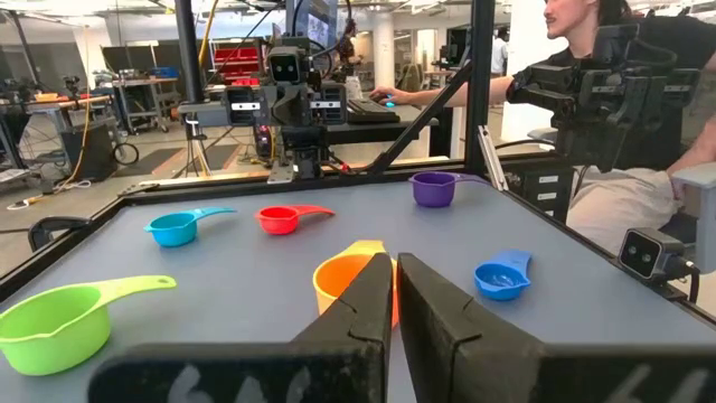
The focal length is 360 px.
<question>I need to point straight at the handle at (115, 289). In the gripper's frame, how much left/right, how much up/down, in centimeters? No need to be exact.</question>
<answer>25 centimeters to the left, then 14 centimeters down</answer>
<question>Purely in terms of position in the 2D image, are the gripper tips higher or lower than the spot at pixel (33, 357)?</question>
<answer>higher</answer>
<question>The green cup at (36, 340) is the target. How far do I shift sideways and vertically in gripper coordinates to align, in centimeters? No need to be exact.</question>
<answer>27 centimeters to the left, then 15 centimeters down</answer>
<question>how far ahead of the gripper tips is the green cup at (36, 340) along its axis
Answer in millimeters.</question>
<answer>136 millimeters</answer>
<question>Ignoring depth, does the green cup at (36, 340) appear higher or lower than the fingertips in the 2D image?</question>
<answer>lower</answer>
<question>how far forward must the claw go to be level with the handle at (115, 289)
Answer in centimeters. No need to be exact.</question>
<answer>20 centimeters</answer>
